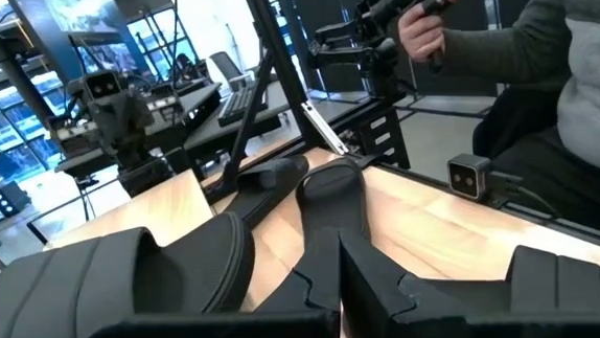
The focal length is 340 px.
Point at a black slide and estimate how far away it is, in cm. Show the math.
Pixel: (266, 183)
Opposite edges: (250, 168), (280, 200)
Size in pixels = √((280 − 250)² + (200 − 168)²) = 44 px
Physical size ≈ 8.3 cm
Distance = focal length × physical size / size in pixels = 340 × 8.3 / 44 = 64.1 cm
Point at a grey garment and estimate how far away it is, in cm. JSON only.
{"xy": [572, 15], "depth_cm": 55.1}
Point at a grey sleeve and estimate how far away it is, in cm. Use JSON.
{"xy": [518, 54], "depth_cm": 65.7}
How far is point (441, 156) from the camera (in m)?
2.150
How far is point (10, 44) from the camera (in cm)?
99.9
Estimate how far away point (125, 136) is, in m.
0.495
